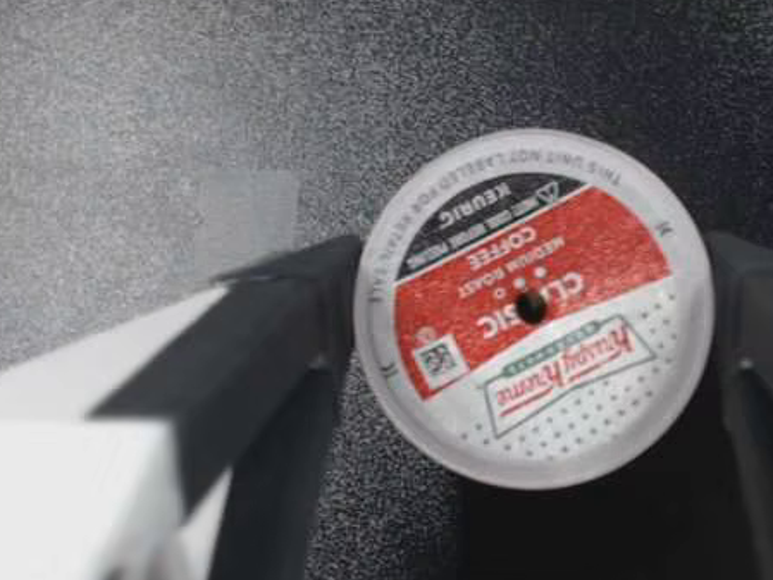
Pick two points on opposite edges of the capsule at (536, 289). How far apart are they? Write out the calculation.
Actual span ~ 4.9 cm
Endpoints: (508, 487), (559, 133)
Span in the image = sqrt((559 - 508)**2 + (487 - 133)**2) = 358 px
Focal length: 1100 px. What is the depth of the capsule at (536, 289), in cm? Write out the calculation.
Distance = focal length * actual span / span in the image = 1100 * 4.9 / 358 = 15.1 cm
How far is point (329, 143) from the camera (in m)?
0.196
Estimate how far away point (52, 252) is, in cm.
19.7
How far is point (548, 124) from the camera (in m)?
0.194
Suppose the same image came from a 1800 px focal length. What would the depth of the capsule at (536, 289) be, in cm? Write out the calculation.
Distance = focal length * actual span / span in the image = 1800 * 4.9 / 358 = 24.6 cm
